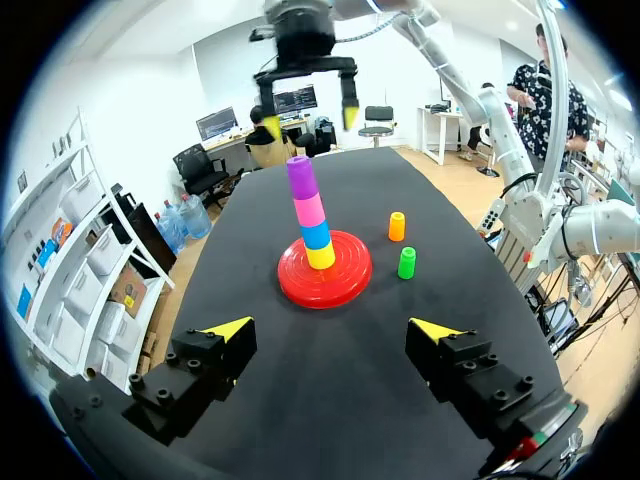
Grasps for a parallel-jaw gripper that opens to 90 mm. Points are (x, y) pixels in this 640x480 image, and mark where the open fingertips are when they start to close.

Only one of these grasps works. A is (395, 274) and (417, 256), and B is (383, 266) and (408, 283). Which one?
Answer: A

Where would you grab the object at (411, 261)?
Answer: [[393, 263], [420, 268]]

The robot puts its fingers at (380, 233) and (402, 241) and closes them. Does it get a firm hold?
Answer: No

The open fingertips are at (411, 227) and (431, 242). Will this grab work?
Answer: No

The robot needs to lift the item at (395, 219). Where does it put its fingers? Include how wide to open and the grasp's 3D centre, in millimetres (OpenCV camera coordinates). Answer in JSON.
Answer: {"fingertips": [[385, 229], [407, 227]], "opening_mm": 45, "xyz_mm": [134, -32, 409]}

